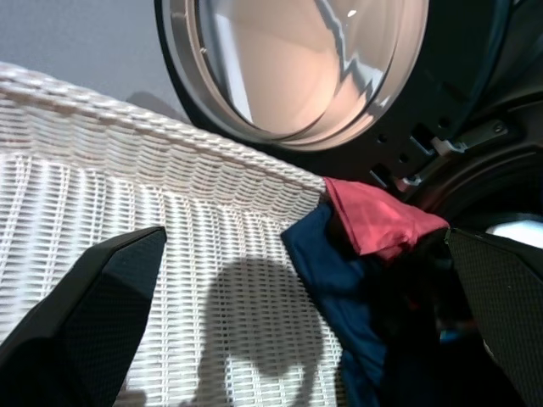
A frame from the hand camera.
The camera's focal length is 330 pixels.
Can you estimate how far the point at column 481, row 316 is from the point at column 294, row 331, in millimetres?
244 millimetres.

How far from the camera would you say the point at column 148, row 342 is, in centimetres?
23.8 centimetres.

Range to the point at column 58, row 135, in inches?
9.7 inches.

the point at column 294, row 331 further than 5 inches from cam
Yes.

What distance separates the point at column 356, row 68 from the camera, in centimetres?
32.4 centimetres.

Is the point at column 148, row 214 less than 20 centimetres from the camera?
No.

